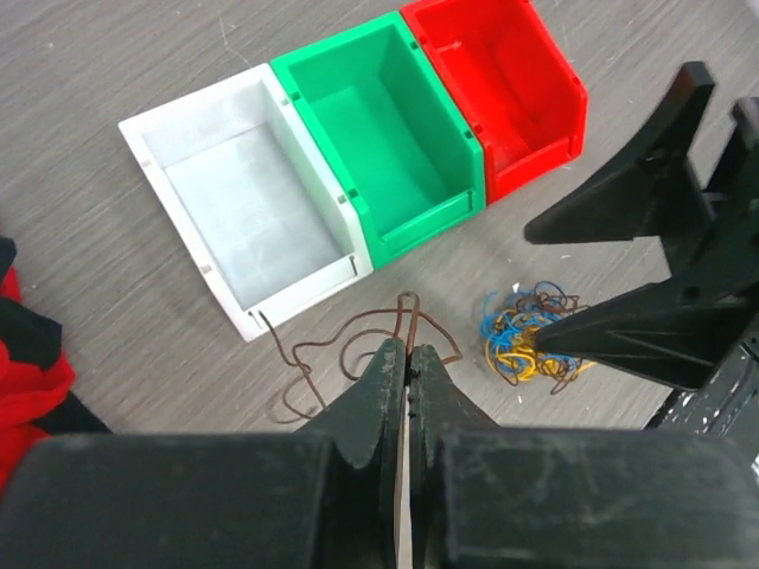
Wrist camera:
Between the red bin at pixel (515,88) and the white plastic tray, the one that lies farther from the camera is the red bin.
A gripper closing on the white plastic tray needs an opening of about 11.9cm.
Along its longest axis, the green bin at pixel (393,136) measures 18.2cm.
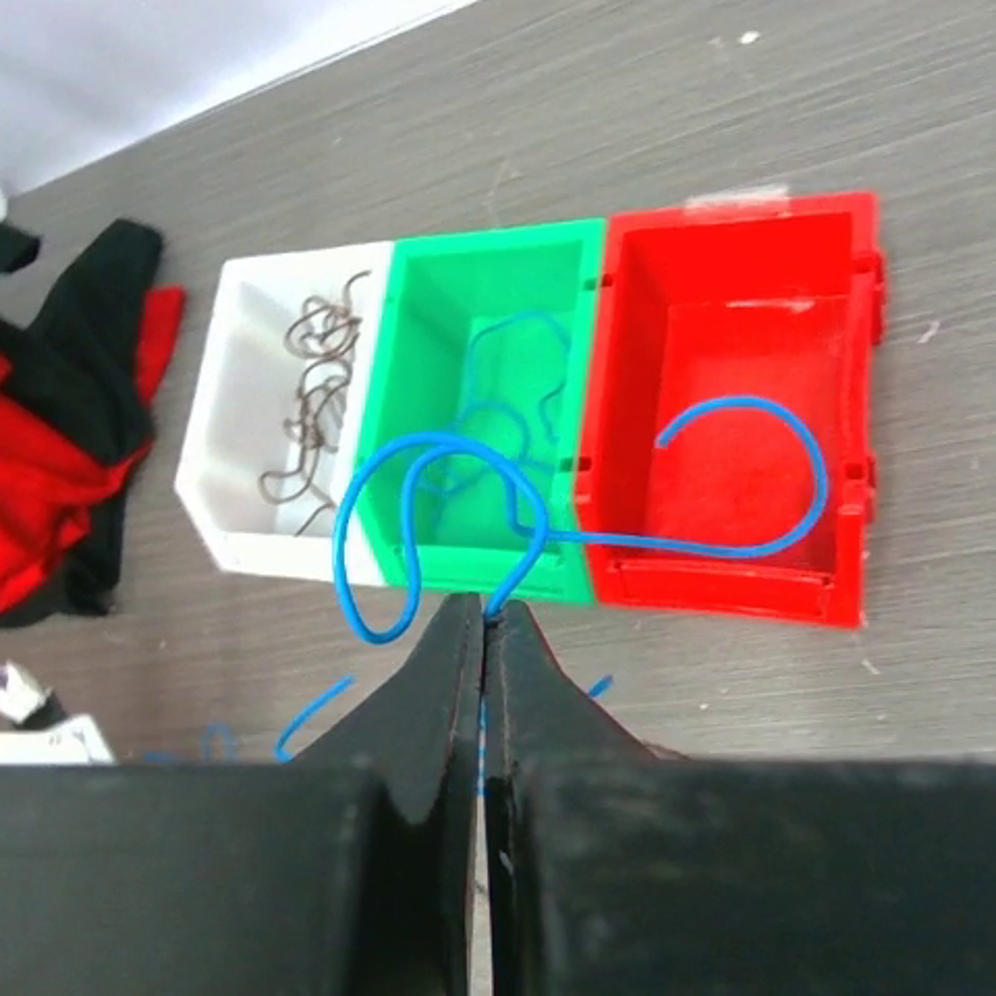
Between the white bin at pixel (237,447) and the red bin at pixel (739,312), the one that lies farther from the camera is the white bin.
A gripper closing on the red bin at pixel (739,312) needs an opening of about 11.8cm.
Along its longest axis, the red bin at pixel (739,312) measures 18.1cm.
